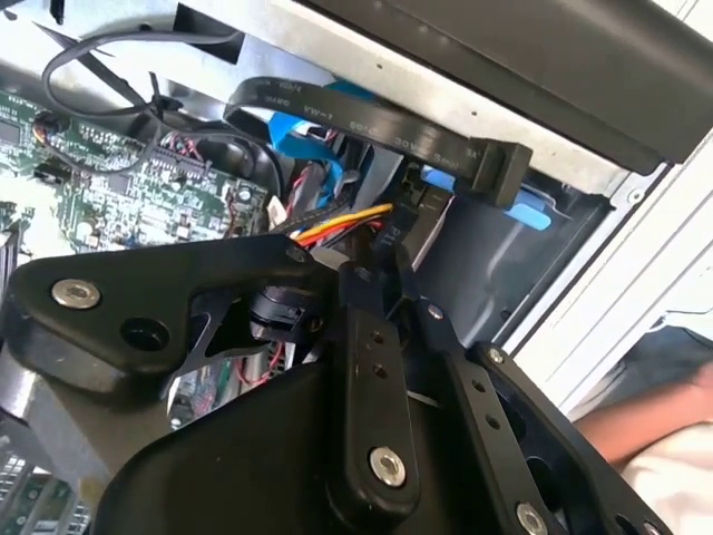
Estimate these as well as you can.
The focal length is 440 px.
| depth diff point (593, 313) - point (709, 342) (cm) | -30.9 |
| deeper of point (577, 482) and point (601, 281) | point (601, 281) |
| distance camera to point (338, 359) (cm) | 8.6 |
